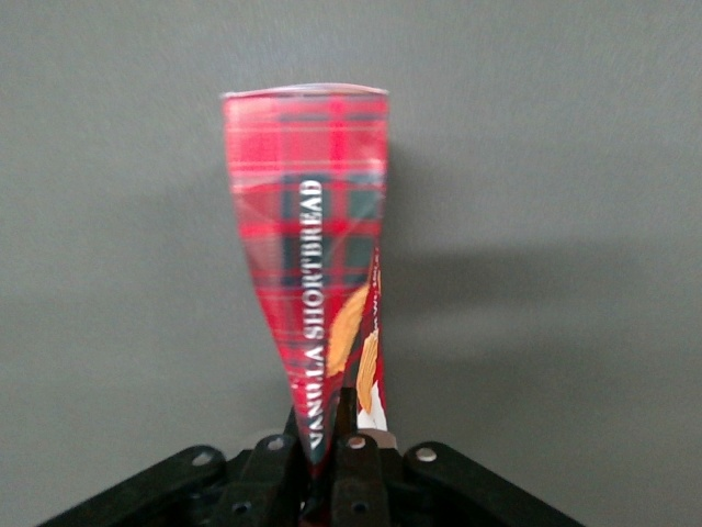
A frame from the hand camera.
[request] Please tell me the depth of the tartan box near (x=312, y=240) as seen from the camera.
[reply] Around 9.9 centimeters
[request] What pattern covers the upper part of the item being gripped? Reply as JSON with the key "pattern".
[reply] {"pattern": "tartan"}
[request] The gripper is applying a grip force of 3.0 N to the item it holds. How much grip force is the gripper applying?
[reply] 3.0 N
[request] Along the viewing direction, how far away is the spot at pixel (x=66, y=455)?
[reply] Around 23.3 centimeters
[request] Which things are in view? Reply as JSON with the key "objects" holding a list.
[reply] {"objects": ["package", "black gripper", "grey surface"]}
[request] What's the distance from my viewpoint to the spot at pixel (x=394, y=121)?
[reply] Around 19.6 centimeters
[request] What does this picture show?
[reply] A black gripper holds a red plaid package of vanilla shortbread in front of a plain grey surface.
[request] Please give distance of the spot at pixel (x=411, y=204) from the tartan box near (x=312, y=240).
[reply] Around 11.4 centimeters
